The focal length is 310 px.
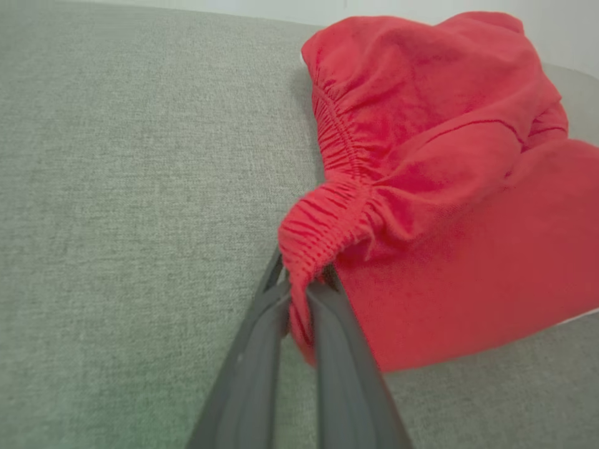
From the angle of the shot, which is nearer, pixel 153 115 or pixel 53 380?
pixel 53 380

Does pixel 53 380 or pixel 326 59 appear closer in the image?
pixel 53 380

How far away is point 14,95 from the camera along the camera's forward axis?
16.5 cm

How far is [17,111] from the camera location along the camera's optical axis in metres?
0.158

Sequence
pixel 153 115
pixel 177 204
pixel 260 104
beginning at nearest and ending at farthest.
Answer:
1. pixel 177 204
2. pixel 153 115
3. pixel 260 104

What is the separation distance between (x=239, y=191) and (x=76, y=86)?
126mm

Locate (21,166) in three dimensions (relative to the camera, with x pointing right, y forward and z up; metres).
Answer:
(-0.130, 0.137, 0.027)

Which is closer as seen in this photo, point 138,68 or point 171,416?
point 171,416

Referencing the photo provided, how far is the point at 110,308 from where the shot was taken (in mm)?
110

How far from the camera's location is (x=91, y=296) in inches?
4.37

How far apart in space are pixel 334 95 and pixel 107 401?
0.165 m

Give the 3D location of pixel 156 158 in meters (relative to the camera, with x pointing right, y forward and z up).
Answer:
(-0.073, 0.154, 0.034)

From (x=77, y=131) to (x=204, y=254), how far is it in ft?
0.330

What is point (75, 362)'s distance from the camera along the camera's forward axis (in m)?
0.099

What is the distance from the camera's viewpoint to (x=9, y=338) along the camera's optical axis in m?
0.098

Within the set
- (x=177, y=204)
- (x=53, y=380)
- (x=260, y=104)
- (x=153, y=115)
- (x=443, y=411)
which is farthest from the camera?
(x=260, y=104)

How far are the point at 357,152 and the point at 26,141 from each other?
0.164 m

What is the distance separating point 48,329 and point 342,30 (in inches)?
7.95

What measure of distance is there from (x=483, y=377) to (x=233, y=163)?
155 mm

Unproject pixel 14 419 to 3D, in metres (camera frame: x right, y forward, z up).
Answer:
(-0.090, 0.086, -0.061)

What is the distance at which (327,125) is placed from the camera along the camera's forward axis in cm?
16.5

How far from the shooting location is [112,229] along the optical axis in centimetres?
12.7

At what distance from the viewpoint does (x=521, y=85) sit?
15.5 centimetres
